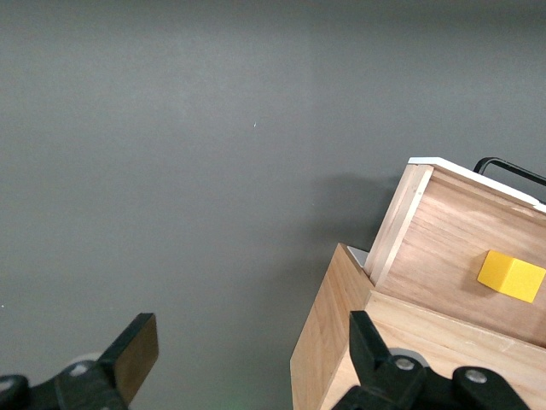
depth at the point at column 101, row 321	635 mm
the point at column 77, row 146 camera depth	566 mm
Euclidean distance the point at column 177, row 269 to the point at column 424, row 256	423 mm
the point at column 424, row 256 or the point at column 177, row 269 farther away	The point at column 177, row 269
